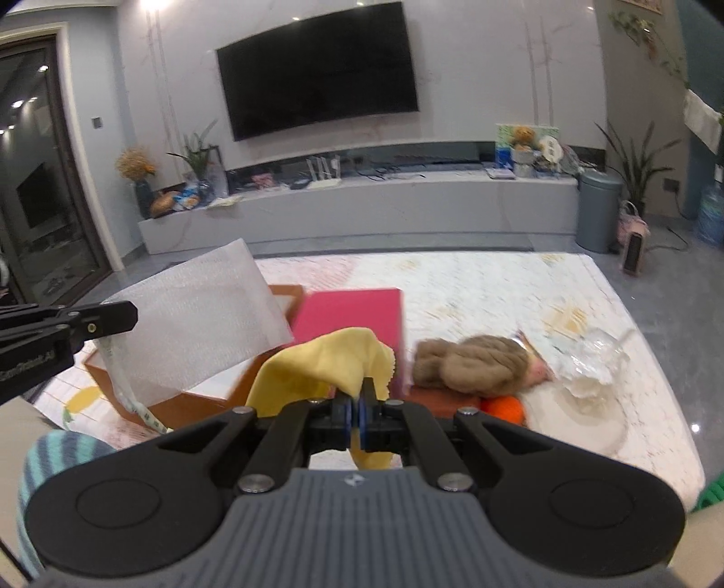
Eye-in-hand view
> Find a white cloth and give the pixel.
(602, 433)
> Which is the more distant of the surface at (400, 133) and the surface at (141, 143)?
surface at (141, 143)
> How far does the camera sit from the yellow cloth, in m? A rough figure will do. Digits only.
0.12
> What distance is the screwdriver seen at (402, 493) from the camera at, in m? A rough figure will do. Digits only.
No screwdriver visible
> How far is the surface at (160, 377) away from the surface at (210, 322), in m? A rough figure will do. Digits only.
0.06
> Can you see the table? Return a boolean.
True
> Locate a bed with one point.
No bed in this image
